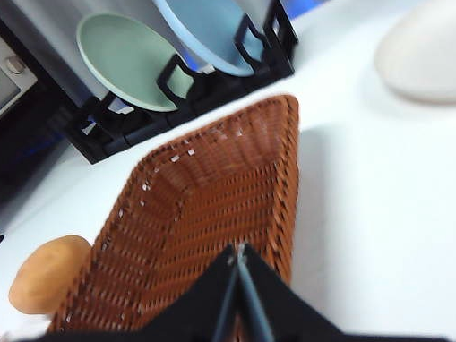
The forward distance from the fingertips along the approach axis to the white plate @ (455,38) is 332mm.
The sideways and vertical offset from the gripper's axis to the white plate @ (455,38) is 221mm to the right and 54mm up.
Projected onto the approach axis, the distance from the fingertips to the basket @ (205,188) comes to 300mm.
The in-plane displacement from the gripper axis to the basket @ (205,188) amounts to 36mm to the left and 98mm down.
